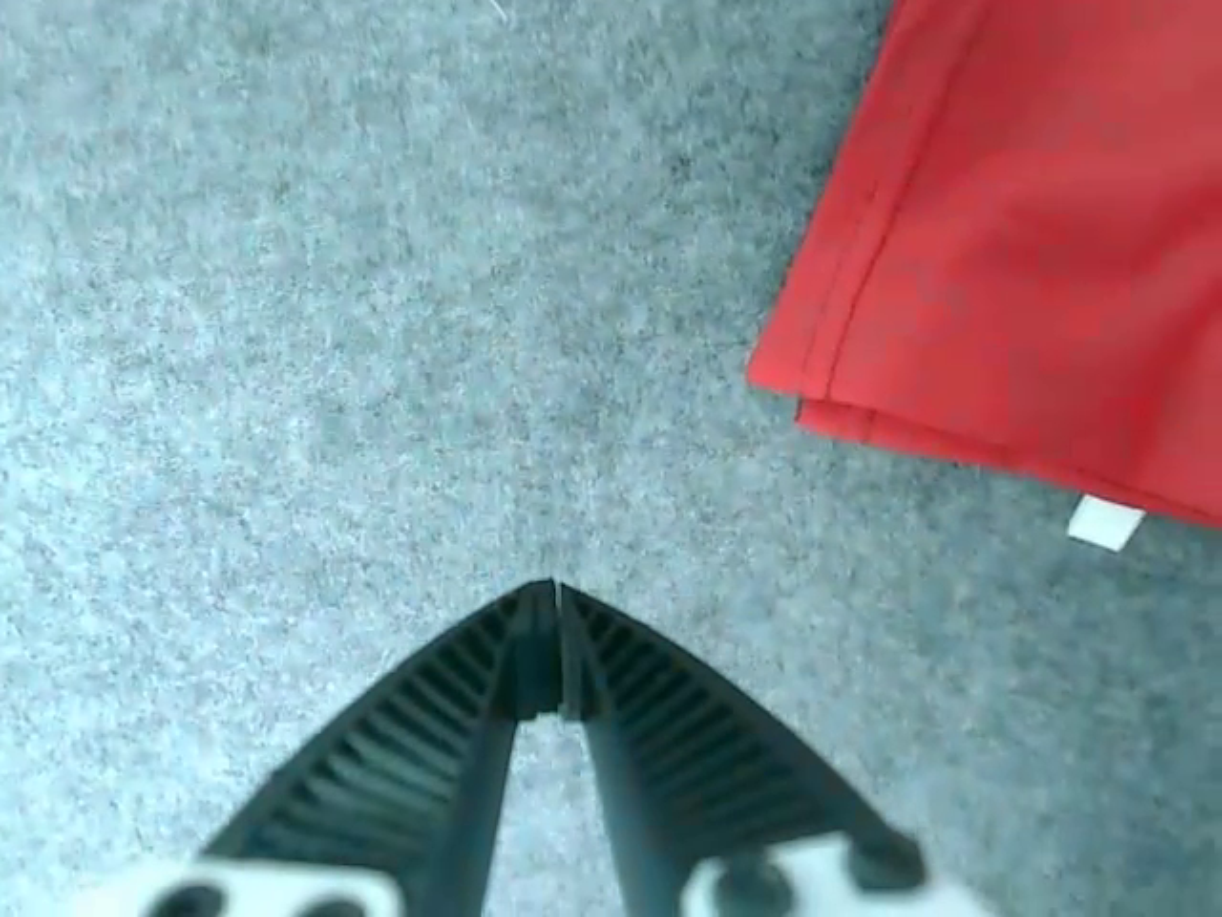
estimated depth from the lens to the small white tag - 22 cm.
